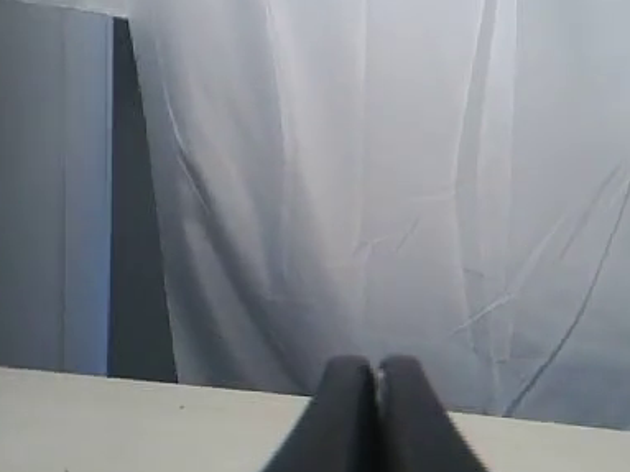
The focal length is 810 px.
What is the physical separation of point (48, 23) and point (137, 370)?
423 mm

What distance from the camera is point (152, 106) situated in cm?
86.1

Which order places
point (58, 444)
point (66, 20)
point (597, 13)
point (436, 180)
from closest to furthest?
point (58, 444), point (597, 13), point (436, 180), point (66, 20)

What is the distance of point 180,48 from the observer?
2.693 feet

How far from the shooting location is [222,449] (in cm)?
62.1

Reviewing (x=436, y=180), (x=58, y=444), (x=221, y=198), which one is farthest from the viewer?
(x=221, y=198)

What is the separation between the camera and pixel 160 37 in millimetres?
825

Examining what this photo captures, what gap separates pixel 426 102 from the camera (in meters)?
0.774

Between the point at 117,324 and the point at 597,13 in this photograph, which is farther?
the point at 117,324

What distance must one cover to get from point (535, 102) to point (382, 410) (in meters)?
0.701

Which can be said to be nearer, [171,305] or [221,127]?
[221,127]

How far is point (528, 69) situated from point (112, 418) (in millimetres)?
476

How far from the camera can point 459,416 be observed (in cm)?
70.5

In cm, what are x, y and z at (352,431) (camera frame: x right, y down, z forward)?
(0.4, 2.2, 9.3)

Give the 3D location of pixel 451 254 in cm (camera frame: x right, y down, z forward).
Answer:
(13.7, 1.8, 80.9)

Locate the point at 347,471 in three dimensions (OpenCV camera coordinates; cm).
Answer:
(0.3, 2.4, 8.6)

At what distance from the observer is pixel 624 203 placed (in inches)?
30.04

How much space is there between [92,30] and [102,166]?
156 mm

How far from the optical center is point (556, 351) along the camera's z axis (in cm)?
81.3

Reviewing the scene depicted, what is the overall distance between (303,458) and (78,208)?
37.54 inches

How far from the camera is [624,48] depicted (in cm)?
72.6

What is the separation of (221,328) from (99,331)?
203mm

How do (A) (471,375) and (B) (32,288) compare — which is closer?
(A) (471,375)
